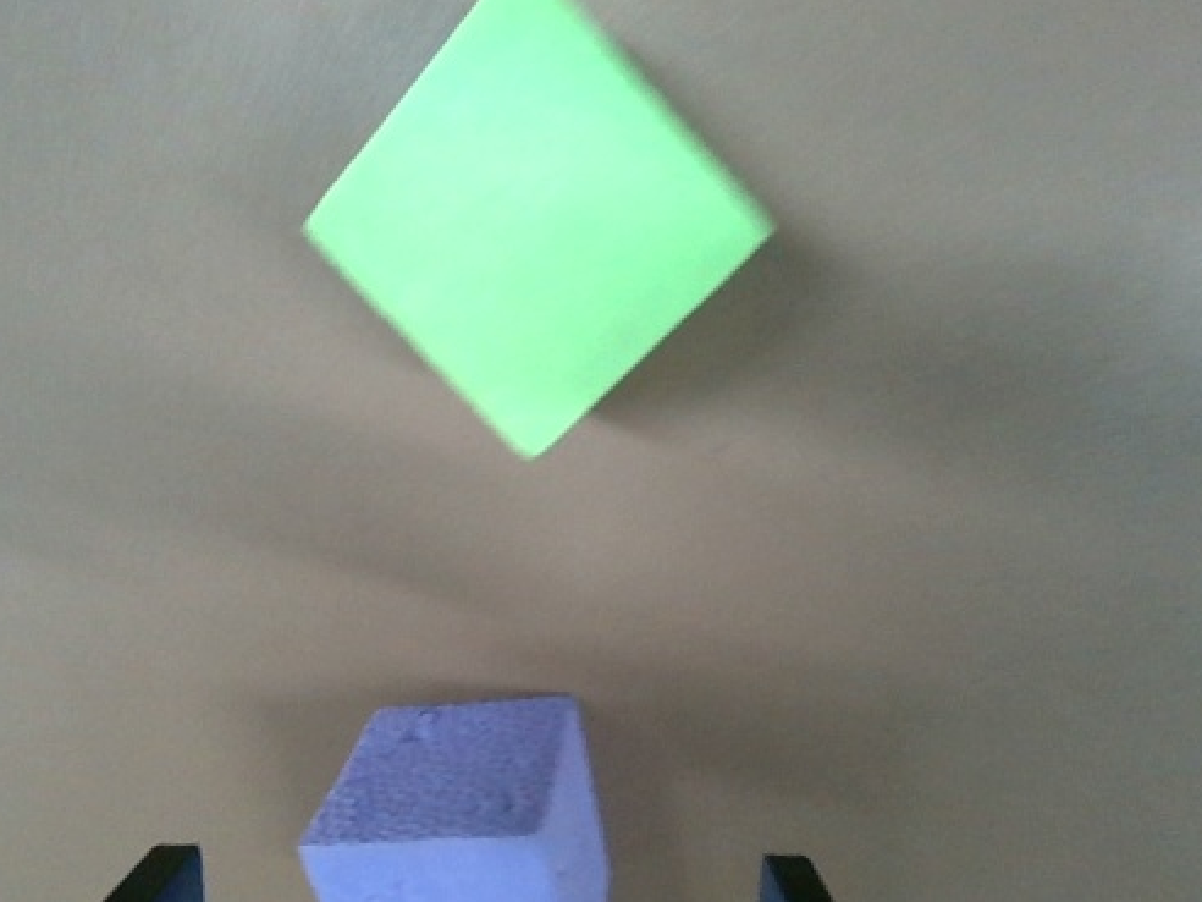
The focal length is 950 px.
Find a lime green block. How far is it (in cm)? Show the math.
Pixel: (531, 216)
Edges: (411, 89), (657, 341)
Size in the image = sqrt((657 - 411)**2 + (341 - 89)**2) = 352 px
Actual size ~ 6.1 cm
Depth = focal length * actual size / size in the image = 950 * 6.1 / 352 = 16.5 cm
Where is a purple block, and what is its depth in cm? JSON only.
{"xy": [450, 849], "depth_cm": 21.6}
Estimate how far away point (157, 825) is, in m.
0.30
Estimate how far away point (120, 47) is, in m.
0.22
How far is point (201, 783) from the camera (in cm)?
29.4
